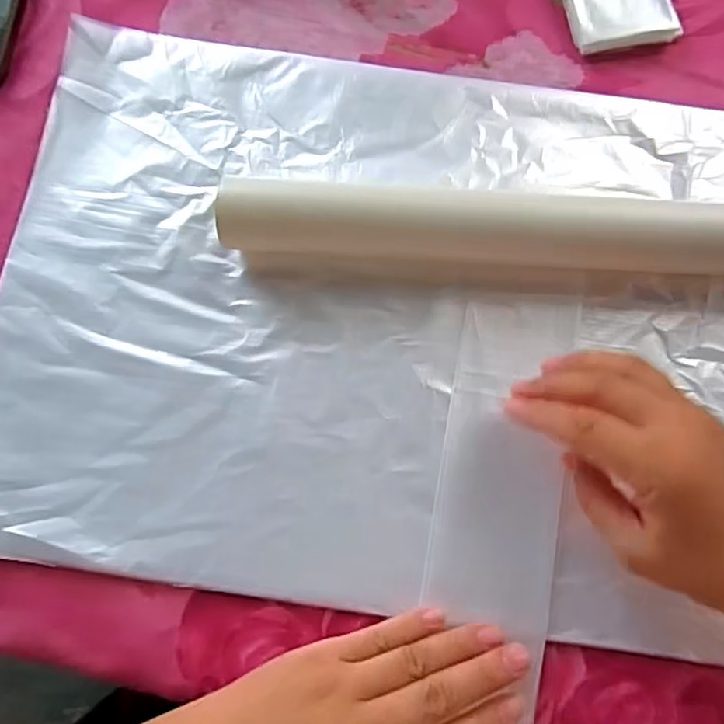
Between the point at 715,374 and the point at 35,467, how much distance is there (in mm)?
358

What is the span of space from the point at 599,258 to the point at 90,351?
28.4cm

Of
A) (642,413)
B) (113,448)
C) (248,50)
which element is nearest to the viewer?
(642,413)

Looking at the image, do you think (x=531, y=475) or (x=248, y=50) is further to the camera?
(x=248, y=50)

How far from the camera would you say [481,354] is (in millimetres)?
324

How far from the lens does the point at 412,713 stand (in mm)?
263

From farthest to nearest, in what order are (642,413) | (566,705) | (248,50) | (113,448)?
(248,50), (113,448), (566,705), (642,413)

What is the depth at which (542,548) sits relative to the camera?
30.2cm

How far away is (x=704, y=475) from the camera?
0.224 meters

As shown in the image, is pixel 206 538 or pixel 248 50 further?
pixel 248 50

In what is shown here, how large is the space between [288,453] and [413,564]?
8.3cm

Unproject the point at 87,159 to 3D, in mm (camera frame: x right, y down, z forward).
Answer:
(-158, -121, 366)

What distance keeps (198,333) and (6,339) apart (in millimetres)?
100

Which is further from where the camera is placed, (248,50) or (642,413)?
(248,50)

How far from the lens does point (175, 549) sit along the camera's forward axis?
0.318 m

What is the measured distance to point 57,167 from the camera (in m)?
0.365

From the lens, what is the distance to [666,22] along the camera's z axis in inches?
13.49

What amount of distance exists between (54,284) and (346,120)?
0.188 m

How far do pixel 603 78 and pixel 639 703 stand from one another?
344 millimetres

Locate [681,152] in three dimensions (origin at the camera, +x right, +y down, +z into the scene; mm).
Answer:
(191, -126, 334)

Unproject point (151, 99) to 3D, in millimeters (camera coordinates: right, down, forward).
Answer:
(-124, -159, 366)

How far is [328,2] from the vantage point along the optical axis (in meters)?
0.374

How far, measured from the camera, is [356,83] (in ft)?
1.174
